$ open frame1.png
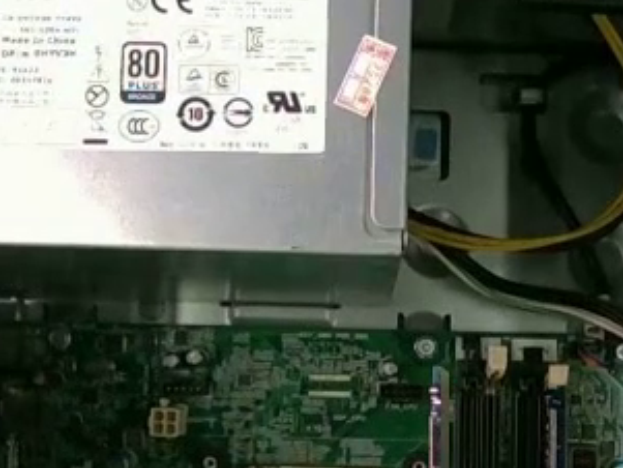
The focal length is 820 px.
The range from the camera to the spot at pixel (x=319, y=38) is 16.4 cm.
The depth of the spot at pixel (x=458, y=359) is 29.0 cm.
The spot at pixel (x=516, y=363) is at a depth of 28.4 cm.
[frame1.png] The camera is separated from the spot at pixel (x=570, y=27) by 28.9 cm.
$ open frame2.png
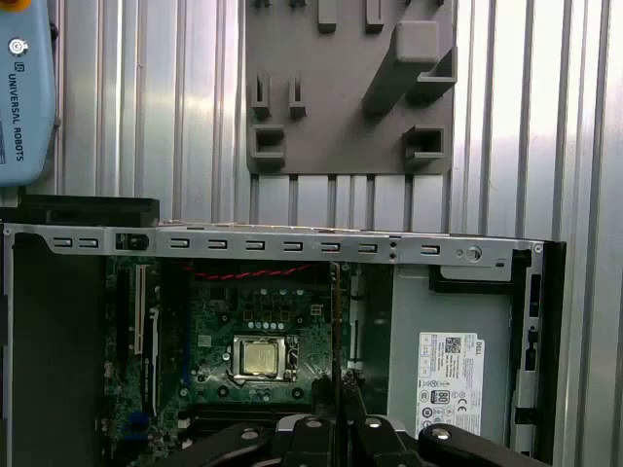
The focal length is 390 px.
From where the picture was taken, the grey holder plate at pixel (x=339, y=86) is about 38.1 cm away.
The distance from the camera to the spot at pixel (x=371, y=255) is 23.1 cm.
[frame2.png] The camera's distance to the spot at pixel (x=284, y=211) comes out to 39.0 cm.
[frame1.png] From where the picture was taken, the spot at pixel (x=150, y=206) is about 16.2 cm away.
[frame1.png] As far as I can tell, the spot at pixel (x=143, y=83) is 16.5 cm from the camera.
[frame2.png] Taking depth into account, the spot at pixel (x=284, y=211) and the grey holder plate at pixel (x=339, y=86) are 13.6 cm apart.
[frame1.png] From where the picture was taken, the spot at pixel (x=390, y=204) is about 15.8 cm away.
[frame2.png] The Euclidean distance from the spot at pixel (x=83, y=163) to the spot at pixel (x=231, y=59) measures 18.1 cm.
